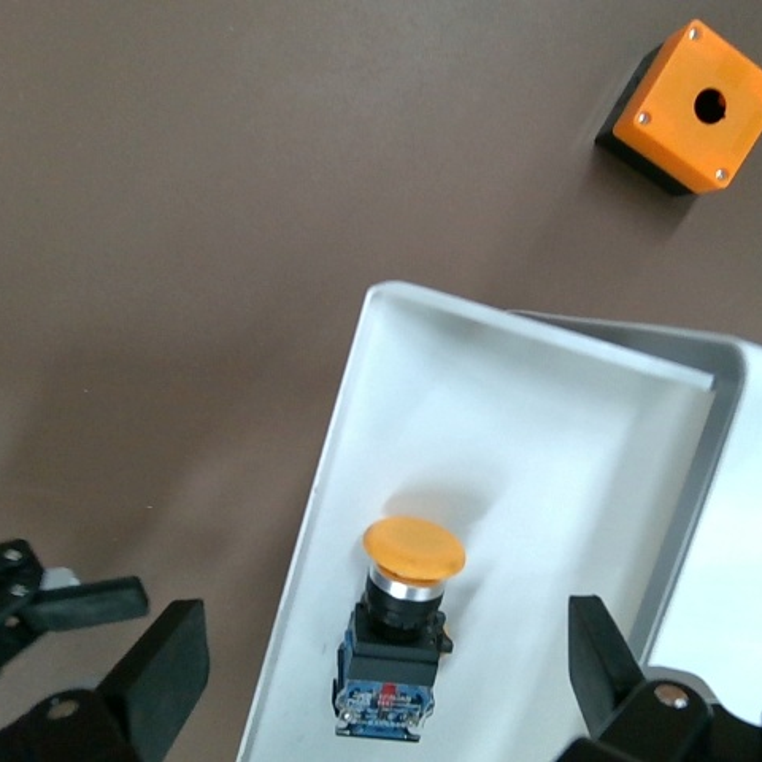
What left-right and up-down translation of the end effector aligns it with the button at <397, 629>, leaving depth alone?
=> The end effector points straight at the button at <397, 629> after shifting 0.001 m to the right and 0.033 m down.
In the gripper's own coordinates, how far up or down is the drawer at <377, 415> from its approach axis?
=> The up/down offset of the drawer at <377, 415> from the tool axis, in gripper coordinates, is 0.041 m up.
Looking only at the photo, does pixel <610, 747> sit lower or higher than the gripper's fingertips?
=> In the photo, pixel <610, 747> appears lower than the gripper's fingertips.
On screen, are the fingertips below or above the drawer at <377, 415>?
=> The fingertips appear below the drawer at <377, 415> in the image.
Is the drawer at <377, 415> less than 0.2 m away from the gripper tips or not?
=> yes
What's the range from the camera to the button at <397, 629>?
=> From the lens, the button at <397, 629> is about 0.217 m away.
